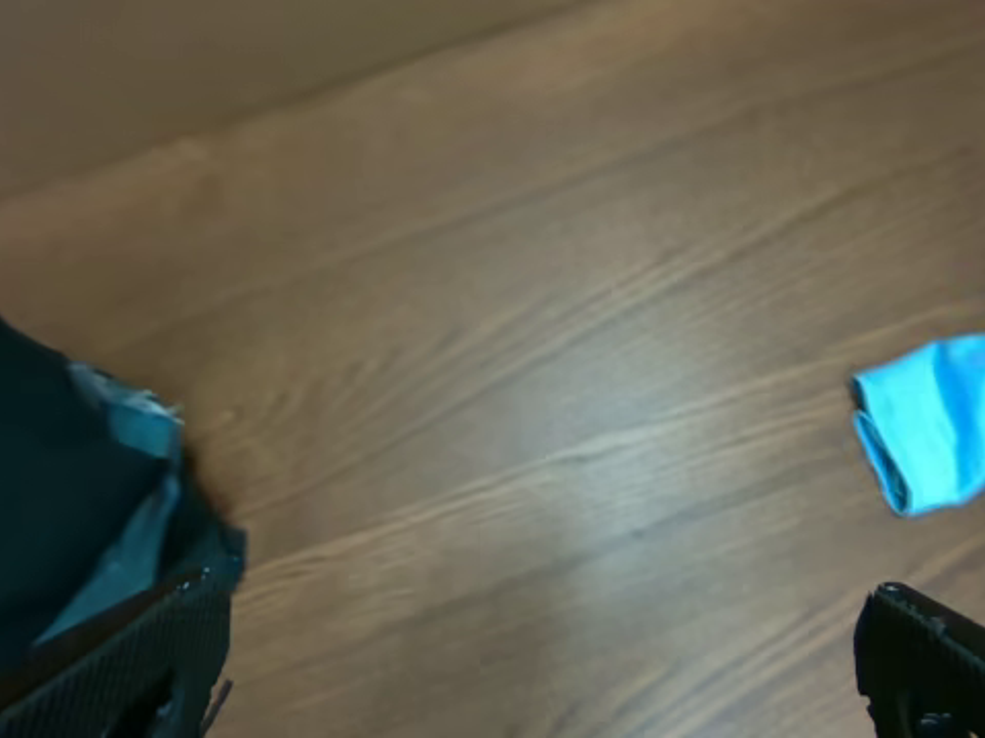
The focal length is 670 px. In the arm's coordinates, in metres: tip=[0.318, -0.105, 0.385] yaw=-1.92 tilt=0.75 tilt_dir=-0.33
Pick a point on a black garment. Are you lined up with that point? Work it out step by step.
Black garment: at (19, 488)
Going straight down, the gripper lands at: (551, 577)
Error right in the image ≈ -0.254 m
Error up in the image ≈ 0.038 m
Image right, in the arm's axes = (cos(yaw), sin(yaw)) = (cos(-1.92), sin(-1.92)) = (-0.342, -0.940)
Image up, in the arm's axes = (-sin(yaw), cos(yaw)) = (0.940, -0.342)
Move = error right × image right + error up × image up = -0.254 × (-0.342, -0.940) + 0.038 × (0.940, -0.342) = (0.123, 0.226) m
Target = tip + move = (0.318, -0.105) + (0.123, 0.226) = (0.441, 0.121) m
Length of the move = √(0.123² + 0.226²) = 0.257 m
Lined up (within 0.02 m)? 0.257 ≥ 0.02, so no
